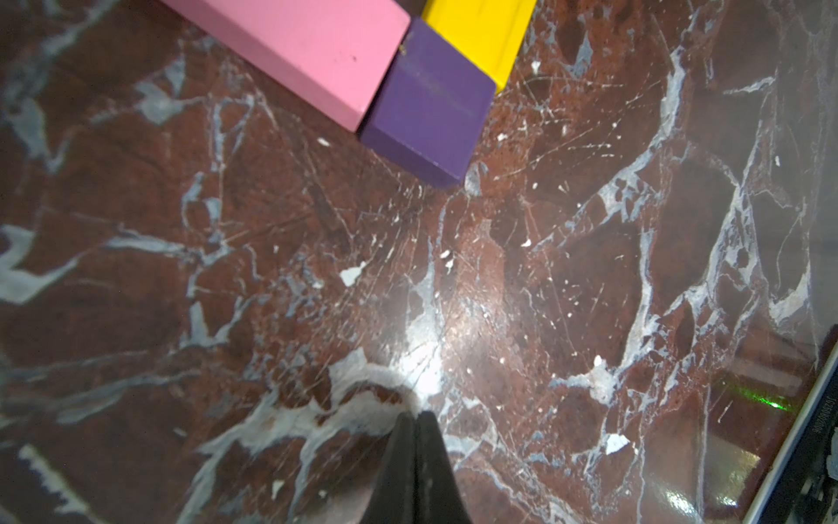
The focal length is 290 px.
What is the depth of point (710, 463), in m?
0.178
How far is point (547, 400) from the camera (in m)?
0.124
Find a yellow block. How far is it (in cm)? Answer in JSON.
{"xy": [484, 26], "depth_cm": 8.5}
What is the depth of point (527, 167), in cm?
11.2
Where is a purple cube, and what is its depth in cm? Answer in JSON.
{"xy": [429, 112], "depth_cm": 7.9}
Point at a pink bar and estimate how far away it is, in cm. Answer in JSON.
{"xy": [324, 46], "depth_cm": 6.8}
